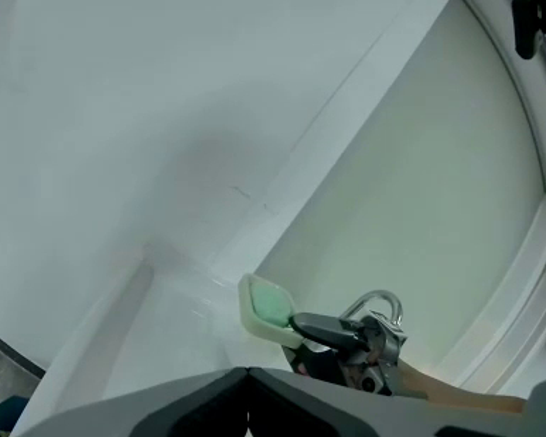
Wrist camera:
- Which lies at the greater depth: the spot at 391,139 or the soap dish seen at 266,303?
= spot at 391,139
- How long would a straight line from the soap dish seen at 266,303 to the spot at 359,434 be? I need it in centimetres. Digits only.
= 21.9
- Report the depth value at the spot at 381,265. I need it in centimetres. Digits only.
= 74.9
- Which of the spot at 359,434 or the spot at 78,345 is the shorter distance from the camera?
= spot at 359,434
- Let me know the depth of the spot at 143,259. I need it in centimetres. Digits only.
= 37.8
